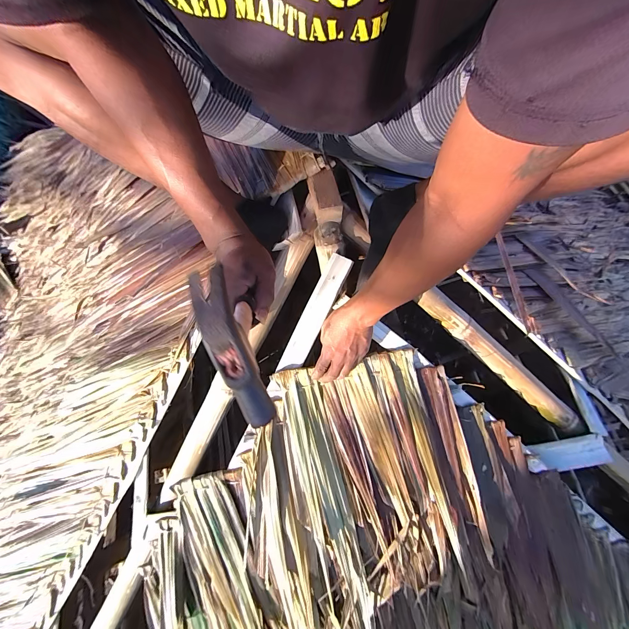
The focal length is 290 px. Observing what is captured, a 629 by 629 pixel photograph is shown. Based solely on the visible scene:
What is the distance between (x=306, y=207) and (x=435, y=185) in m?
0.327

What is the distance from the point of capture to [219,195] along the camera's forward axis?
0.333 metres

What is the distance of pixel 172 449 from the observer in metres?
0.668

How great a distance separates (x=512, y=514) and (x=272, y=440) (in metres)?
0.517

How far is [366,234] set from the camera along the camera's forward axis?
0.545 m

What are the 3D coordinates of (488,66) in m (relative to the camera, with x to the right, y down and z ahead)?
(0.094, -0.134, 0.158)

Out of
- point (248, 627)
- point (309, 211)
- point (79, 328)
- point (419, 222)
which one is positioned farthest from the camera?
point (79, 328)

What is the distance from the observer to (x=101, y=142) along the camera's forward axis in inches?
15.73

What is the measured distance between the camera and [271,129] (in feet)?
1.431

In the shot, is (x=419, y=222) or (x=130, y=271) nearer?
(x=419, y=222)

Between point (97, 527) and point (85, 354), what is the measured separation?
433mm

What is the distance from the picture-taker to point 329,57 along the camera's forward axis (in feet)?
0.644

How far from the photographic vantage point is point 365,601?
22.51 inches

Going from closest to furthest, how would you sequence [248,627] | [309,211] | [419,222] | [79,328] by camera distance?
[419,222] → [309,211] → [248,627] → [79,328]

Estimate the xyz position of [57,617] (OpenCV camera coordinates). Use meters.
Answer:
(-0.695, 0.818, 0.788)

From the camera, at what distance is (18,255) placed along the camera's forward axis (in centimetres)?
142.1

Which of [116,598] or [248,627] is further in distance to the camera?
[116,598]

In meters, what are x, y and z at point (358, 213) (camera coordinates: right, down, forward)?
(0.083, -0.190, 0.548)

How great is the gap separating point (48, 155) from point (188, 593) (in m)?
1.891

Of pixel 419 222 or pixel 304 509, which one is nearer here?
pixel 419 222

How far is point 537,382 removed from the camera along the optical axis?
655 millimetres

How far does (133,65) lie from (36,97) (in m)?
0.203

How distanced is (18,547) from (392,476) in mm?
1053
